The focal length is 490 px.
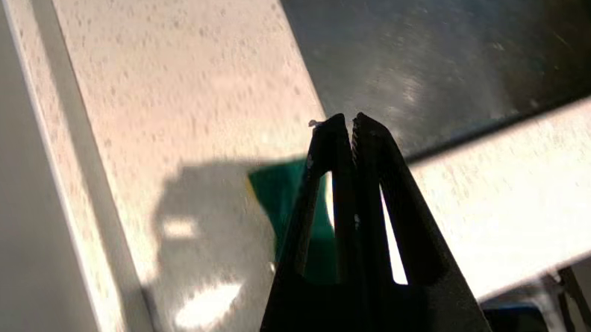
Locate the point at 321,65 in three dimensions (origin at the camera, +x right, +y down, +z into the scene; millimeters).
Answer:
(31, -121, 573)

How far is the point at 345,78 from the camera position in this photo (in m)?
0.568

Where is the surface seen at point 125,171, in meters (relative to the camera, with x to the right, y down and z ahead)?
(-0.116, 0.003, 0.331)

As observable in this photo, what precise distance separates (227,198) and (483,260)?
7.05 inches

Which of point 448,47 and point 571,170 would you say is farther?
point 448,47

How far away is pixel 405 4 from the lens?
0.592 meters

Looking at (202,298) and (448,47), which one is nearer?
(202,298)

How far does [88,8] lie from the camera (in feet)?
1.153

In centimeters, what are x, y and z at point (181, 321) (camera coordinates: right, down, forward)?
(-7.4, 10.1, 31.6)

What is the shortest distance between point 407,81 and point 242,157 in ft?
1.004

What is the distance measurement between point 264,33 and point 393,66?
0.266 meters

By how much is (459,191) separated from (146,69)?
0.236 m

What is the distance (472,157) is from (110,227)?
246 mm

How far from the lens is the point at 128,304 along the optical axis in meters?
0.289

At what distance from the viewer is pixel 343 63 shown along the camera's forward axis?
1.878 ft

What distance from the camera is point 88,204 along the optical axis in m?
0.285

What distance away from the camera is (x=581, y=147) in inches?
13.27

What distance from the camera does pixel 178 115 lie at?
1.110 ft

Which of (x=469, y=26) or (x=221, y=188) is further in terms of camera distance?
(x=469, y=26)

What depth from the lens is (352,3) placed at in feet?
1.940

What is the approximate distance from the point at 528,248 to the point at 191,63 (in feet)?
0.881
